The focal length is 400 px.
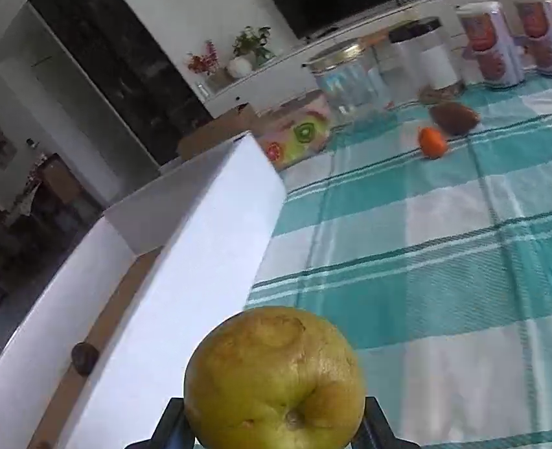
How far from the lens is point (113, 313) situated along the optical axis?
0.529 m

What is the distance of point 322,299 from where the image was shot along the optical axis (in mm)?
329

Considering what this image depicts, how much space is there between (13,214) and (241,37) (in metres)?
3.082

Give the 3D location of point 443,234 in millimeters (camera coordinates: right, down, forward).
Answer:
(139, 4, 312)

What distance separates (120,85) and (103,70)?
22.0 centimetres

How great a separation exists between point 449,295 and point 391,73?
1.369 ft

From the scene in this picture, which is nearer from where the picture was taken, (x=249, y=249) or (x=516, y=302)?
(x=516, y=302)

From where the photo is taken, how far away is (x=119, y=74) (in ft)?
10.318

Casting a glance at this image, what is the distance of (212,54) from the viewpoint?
301.1cm

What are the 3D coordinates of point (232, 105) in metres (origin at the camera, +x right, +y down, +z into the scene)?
(-0.341, -0.960, 3.095)

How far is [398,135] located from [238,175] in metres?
0.219

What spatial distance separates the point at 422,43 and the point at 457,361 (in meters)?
0.444

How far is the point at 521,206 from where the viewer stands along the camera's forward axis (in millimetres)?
287

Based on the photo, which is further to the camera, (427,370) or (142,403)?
(142,403)

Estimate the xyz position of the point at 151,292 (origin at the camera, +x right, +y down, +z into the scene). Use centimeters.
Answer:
(-9.6, 5.0, 29.4)

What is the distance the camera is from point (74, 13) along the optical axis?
2.817 m

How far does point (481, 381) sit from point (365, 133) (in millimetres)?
426

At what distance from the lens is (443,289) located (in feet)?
0.872

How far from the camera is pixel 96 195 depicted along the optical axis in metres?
4.265

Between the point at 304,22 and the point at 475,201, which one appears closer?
the point at 475,201

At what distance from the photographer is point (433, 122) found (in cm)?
47.8

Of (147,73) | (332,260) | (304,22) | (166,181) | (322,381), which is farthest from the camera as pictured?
(147,73)

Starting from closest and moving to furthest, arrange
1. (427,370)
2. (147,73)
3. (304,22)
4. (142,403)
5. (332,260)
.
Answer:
(427,370) < (142,403) < (332,260) < (304,22) < (147,73)
